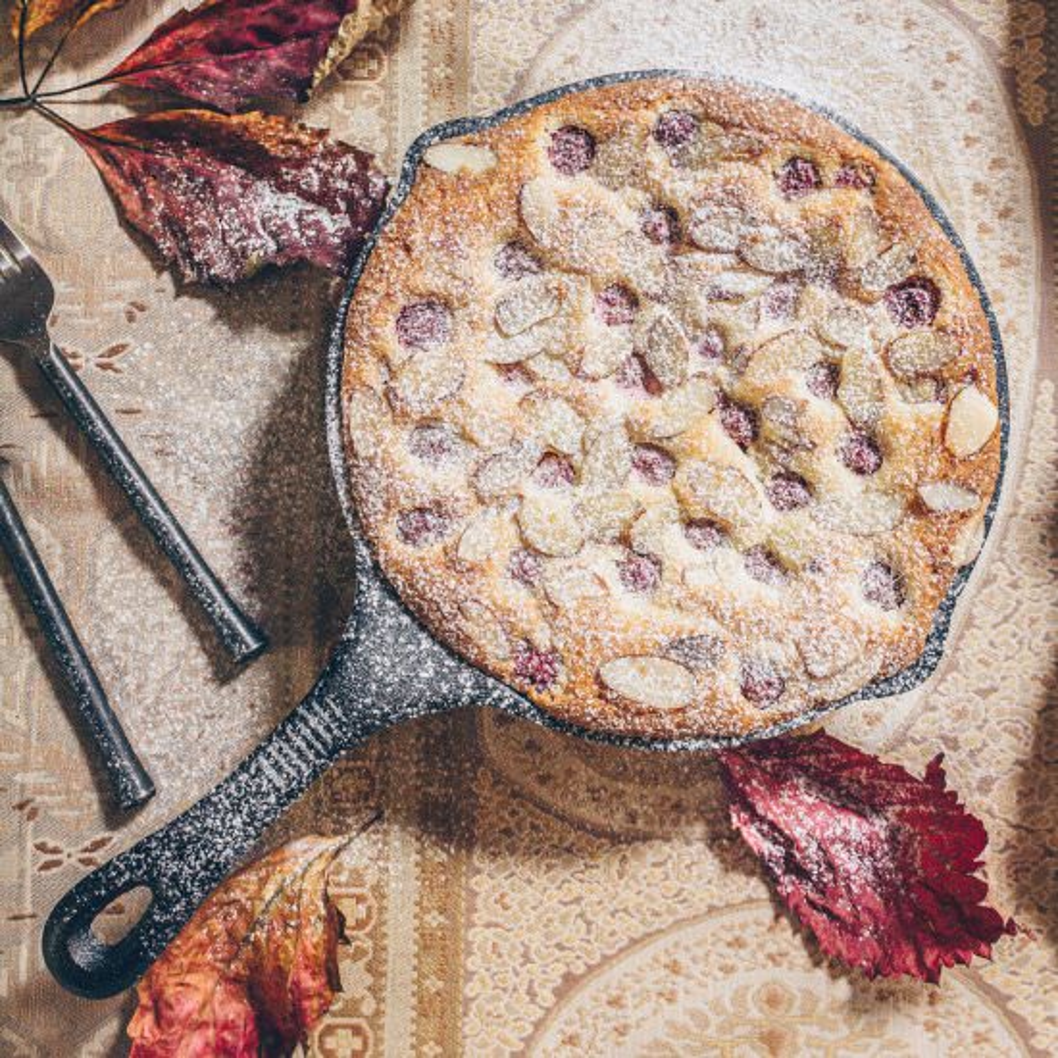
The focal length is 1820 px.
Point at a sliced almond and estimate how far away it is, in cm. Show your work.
Position in the image: (649, 681)
Edge pixels: (599, 672), (693, 689)
Span in the image = sqrt((693 - 599)^2 + (689 - 672)^2) = 96 px
Real span ≈ 2.4 cm
Depth = focal length * real span / span in the image = 1820 * 2.4 / 96 = 45.5 cm
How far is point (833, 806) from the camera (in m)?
0.49
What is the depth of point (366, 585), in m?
0.46
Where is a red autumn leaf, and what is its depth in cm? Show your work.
Position in the image: (237, 191)
Edge pixels: (72, 133), (376, 214)
Span in the image = sqrt((376 - 72)^2 + (214 - 133)^2) = 315 px
Real span ≈ 8.6 cm
Depth = focal length * real span / span in the image = 1820 * 8.6 / 315 = 49.7 cm
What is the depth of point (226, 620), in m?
0.50
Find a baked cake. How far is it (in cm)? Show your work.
Position in the image: (672, 408)
Edge pixels: (424, 160), (914, 656)
Span in the image = sqrt((914 - 424)^2 + (656 - 160)^2) = 697 px
Real span ≈ 17.5 cm
Depth = focal length * real span / span in the image = 1820 * 17.5 / 697 = 45.7 cm
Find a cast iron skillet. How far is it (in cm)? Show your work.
Position in the image: (376, 685)
Edge pixels: (60, 978), (914, 177)
Span in the image = sqrt((914 - 60)^2 + (978 - 177)^2) = 1171 px
Real span ≈ 29.9 cm
Depth = focal length * real span / span in the image = 1820 * 29.9 / 1171 = 46.5 cm
